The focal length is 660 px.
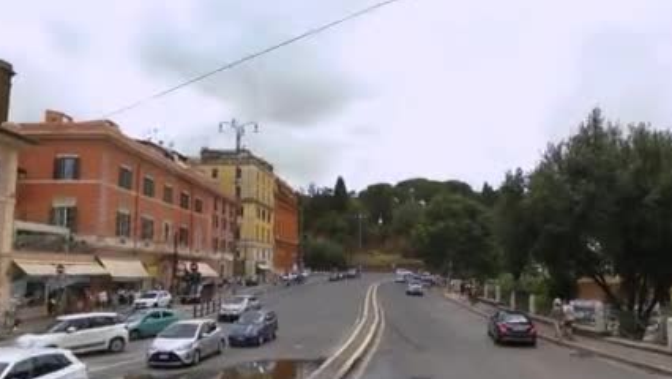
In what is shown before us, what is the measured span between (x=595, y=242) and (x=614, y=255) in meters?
1.78

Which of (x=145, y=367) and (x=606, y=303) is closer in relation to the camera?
(x=145, y=367)

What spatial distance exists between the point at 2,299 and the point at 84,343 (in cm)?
1370

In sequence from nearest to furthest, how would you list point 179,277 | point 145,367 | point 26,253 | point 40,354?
point 40,354, point 145,367, point 26,253, point 179,277

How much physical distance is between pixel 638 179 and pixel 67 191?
128ft

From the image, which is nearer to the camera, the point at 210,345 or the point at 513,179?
the point at 210,345

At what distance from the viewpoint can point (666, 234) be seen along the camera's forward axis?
2738cm

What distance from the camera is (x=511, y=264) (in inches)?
1433

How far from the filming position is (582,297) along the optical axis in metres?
50.1

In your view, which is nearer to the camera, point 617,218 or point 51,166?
point 617,218

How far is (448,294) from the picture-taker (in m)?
76.7

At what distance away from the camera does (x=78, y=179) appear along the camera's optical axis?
4955cm

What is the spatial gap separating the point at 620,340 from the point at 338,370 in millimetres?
14181

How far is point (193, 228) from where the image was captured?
2713 inches

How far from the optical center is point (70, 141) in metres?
50.2

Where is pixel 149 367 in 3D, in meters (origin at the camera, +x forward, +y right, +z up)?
(22.64, -6.27, -6.00)

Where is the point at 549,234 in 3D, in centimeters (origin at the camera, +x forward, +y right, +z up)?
(3053, 1018, -213)

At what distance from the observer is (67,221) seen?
4898 cm

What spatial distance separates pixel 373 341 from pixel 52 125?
111 feet

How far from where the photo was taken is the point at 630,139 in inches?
1197

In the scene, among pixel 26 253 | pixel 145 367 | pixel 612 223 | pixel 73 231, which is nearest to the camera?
pixel 145 367

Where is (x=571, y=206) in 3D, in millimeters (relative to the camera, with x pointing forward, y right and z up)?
(29595, 10897, -756)

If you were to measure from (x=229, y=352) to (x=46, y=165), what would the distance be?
30164 mm
